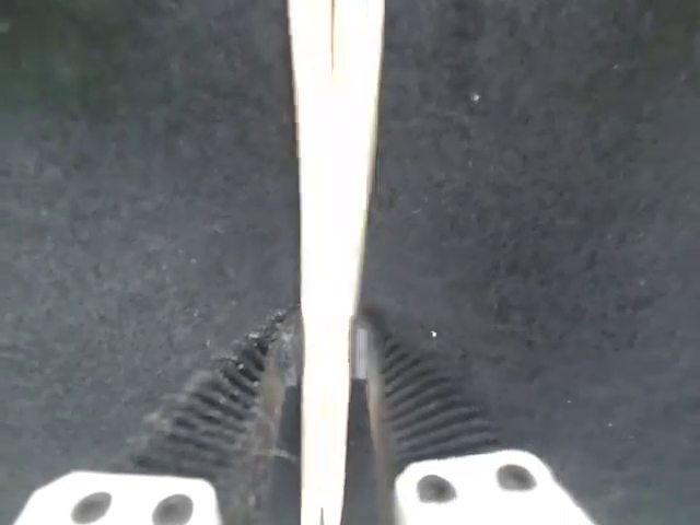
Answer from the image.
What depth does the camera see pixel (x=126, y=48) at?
9.6 centimetres

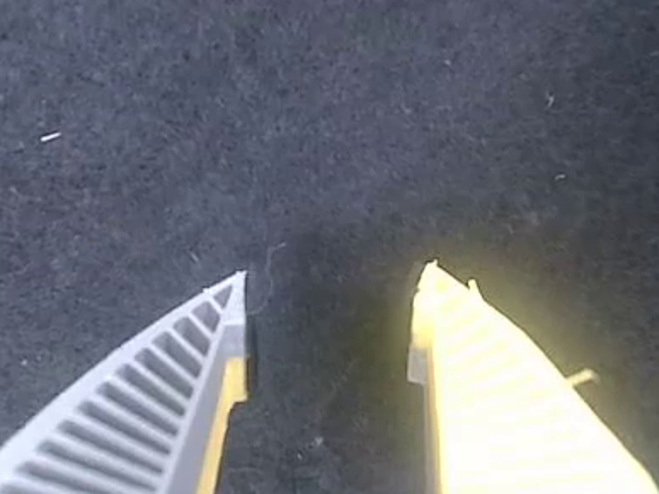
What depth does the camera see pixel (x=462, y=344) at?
11.0 centimetres

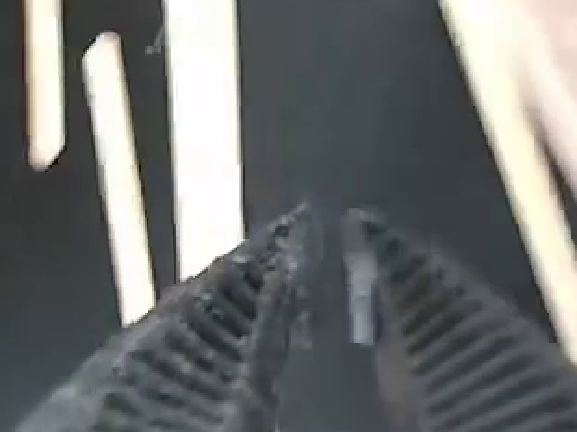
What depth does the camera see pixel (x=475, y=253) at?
22.5 centimetres

